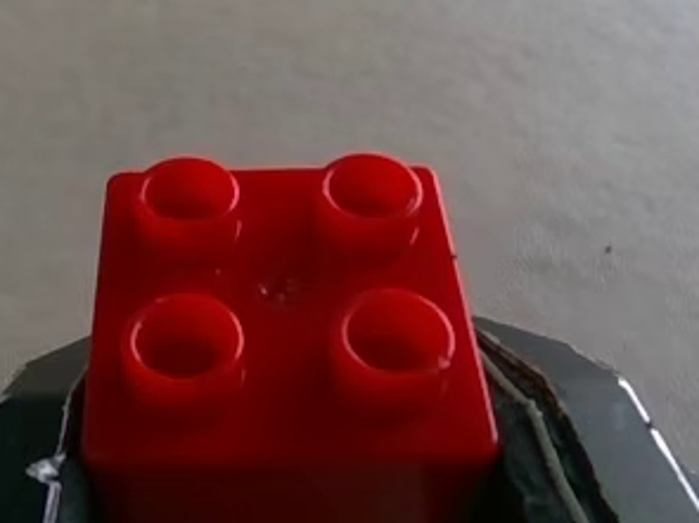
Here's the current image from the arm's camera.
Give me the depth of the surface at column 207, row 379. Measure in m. About 0.067 m from the camera.
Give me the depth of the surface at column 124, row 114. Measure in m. About 0.145 m from the camera.
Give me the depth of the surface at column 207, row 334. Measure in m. About 0.070 m from the camera.
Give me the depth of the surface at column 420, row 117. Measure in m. About 0.151 m from the camera.
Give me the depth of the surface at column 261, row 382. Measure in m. About 0.071 m from the camera.
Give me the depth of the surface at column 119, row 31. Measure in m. About 0.158 m from the camera.
